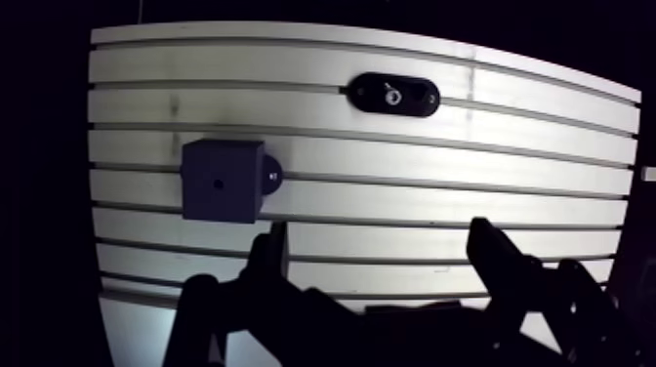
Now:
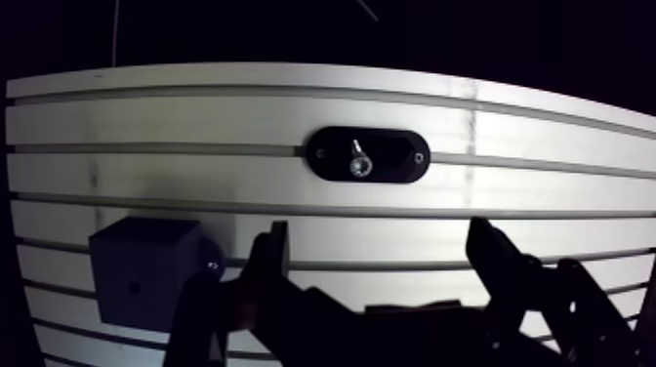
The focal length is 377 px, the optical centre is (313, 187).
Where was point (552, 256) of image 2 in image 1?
[535, 187]
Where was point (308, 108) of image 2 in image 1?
[351, 59]
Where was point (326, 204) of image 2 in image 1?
[362, 130]
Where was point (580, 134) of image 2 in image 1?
[557, 92]
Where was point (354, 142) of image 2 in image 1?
[386, 84]
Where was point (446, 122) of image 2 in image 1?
[452, 75]
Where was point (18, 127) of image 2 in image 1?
[101, 67]
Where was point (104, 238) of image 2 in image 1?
[196, 147]
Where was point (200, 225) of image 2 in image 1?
[264, 145]
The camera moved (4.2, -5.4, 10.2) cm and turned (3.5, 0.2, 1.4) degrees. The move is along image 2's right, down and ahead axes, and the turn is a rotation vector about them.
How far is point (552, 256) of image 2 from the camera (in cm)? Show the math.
In image 1: (535, 187)
Lens distortion: too large to triangulate
Estimated depth ≈ 33.5 cm
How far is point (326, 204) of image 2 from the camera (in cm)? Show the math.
In image 1: (362, 130)
Lens distortion: small
With the camera's turn undone = (362, 130) rotated by (-3.5, -0.2, -1.4) degrees = (359, 152)
Shift in y = 152 - 204 = -52 px
Pixels from centre = 152 - 187 = -35 px
Depth = (focal length × move down - pixels from centre × move ahead) / shift = (377 × (-5.4) - (-35) × 10.2) / (-52) = (-2035.8 - (-357)) / (-52) = -1678.8 / (-52) = 32.3 cm
